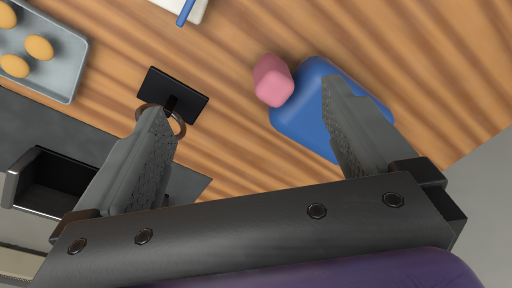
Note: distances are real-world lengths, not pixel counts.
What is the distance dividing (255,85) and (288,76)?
0.048 metres

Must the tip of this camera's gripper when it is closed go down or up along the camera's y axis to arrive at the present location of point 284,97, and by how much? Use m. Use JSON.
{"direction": "up", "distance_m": 0.047}

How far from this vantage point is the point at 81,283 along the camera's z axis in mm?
57

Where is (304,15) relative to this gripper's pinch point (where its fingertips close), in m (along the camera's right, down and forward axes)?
(0.081, -0.176, 0.238)

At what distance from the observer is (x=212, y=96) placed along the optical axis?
0.464 metres

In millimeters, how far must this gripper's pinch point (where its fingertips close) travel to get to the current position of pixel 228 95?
323

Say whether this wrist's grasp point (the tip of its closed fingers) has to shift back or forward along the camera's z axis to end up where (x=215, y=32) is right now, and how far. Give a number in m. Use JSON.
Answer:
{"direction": "forward", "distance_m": 0.247}

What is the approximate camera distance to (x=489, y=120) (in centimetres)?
52.5

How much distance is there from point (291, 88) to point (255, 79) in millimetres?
58

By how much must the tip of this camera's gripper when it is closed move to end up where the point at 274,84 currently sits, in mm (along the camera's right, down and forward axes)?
(32, -62, 197)

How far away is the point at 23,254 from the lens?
6.166ft

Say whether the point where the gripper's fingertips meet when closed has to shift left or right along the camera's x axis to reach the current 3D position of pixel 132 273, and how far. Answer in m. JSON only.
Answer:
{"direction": "left", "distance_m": 0.020}

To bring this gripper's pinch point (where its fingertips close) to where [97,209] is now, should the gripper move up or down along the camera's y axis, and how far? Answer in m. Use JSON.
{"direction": "down", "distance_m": 0.042}

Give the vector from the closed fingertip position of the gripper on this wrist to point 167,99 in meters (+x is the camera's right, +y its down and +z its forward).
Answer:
(-0.142, -0.056, 0.280)

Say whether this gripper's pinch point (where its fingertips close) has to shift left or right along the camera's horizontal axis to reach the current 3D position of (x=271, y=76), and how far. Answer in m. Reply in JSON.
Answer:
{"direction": "right", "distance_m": 0.028}

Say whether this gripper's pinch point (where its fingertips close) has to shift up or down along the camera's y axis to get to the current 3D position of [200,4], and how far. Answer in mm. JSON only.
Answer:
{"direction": "up", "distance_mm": 173}

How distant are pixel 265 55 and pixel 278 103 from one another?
0.291ft

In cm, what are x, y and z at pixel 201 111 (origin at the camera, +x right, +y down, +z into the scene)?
(-10.1, -6.0, 47.5)

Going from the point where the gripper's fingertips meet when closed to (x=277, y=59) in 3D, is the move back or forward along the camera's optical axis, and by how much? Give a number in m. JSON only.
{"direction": "forward", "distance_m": 0.244}

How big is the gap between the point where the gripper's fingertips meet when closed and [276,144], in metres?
0.388
